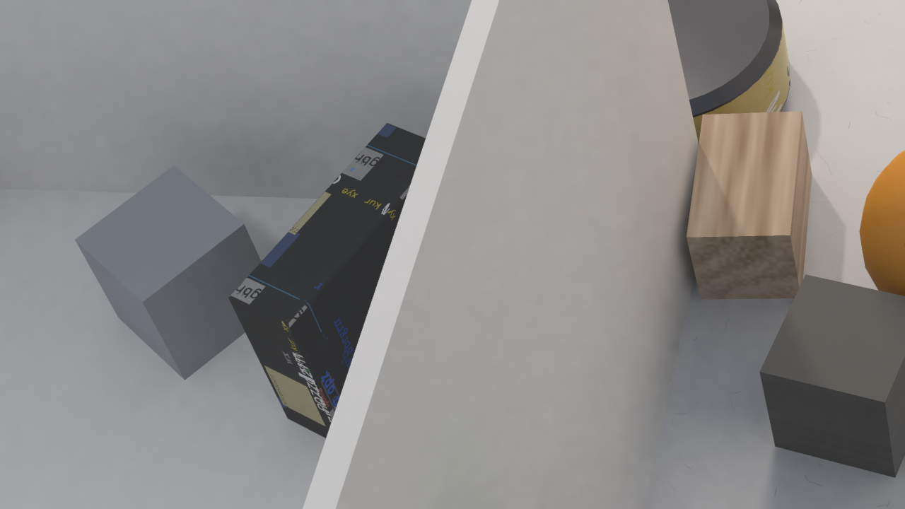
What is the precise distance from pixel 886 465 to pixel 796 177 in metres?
0.107

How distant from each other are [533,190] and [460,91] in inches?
2.30

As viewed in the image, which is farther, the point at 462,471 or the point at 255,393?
the point at 255,393

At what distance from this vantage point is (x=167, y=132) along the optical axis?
0.793 meters

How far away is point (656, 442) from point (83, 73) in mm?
252

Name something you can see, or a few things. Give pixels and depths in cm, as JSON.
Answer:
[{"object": "cube", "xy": [173, 268], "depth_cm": 73.3}]

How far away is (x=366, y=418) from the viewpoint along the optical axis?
17.70 inches

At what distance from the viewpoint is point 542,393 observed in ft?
1.875

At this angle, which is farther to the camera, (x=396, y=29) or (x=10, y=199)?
(x=10, y=199)

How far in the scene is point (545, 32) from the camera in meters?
0.561

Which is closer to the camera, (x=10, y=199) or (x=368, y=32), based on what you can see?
(x=368, y=32)

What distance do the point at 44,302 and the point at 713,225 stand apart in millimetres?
258

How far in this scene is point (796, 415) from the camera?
0.666m

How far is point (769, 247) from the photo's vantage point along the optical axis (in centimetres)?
70.5

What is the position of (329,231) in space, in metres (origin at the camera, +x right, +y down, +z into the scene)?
(-0.040, -0.007, 0.695)

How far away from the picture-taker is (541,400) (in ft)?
1.872

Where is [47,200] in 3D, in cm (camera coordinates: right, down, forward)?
(-15.9, -2.1, 83.7)

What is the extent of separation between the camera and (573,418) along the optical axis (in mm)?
601
